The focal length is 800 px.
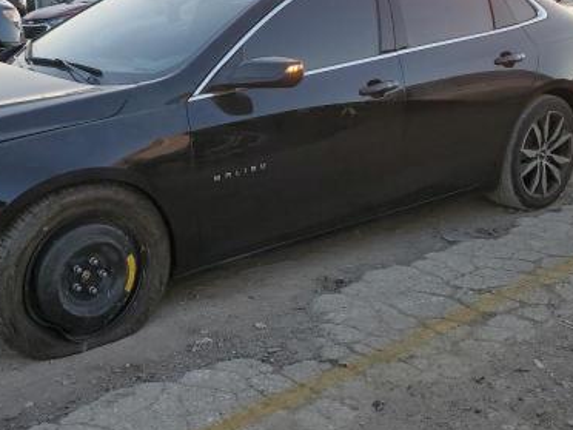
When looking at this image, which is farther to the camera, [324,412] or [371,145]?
[371,145]

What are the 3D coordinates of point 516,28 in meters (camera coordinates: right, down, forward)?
(1.43, -1.16, 5.06)

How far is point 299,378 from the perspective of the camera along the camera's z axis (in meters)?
3.26

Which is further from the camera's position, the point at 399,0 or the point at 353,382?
the point at 399,0

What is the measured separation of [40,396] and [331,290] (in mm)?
1633

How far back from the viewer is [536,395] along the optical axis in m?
3.21

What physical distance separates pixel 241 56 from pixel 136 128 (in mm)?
672

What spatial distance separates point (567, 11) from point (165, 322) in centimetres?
358

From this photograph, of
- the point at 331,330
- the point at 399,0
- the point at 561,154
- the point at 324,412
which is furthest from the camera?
the point at 561,154

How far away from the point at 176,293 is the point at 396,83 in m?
1.61

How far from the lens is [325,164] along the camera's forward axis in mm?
4046

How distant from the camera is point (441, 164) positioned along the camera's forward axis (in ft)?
15.4

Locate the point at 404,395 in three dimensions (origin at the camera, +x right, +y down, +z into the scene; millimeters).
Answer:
(455, 701, 3170)

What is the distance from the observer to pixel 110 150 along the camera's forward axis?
3.27 metres

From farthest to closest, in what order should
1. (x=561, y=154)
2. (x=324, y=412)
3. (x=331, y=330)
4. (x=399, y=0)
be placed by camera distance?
(x=561, y=154) → (x=399, y=0) → (x=331, y=330) → (x=324, y=412)

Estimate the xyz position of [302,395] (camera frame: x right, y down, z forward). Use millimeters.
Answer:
(60, 700, 3135)

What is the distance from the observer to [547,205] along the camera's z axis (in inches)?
217

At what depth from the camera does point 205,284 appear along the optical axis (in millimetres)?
4184

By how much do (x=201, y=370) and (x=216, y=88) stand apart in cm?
126

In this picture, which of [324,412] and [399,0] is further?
[399,0]

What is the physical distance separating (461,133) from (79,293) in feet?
8.20

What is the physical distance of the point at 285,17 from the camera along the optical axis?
3.92 meters

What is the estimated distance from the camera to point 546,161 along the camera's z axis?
5386mm
